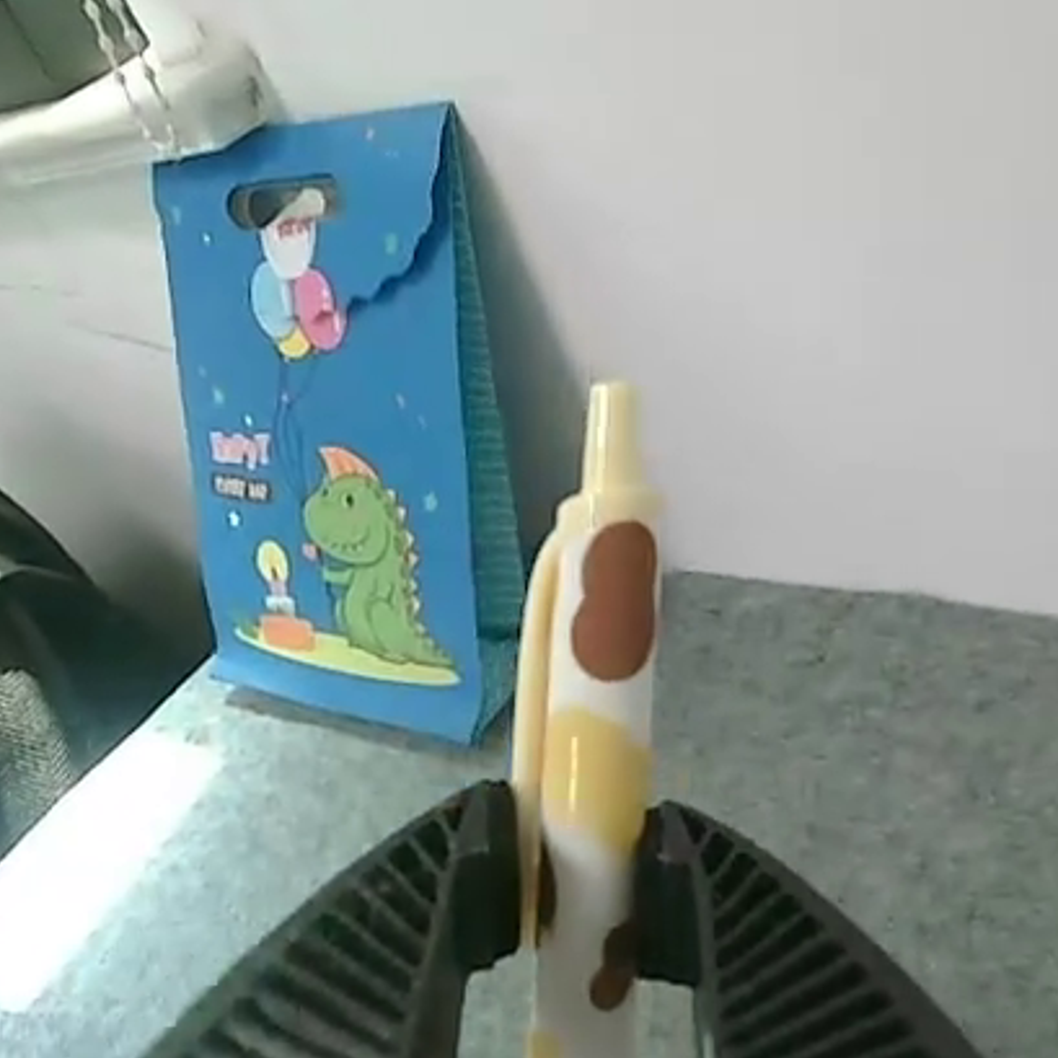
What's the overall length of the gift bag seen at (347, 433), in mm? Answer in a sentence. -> The span of the gift bag seen at (347, 433) along its longest direction is 261 millimetres.
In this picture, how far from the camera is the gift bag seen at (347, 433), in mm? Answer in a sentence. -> The camera is separated from the gift bag seen at (347, 433) by 518 millimetres.
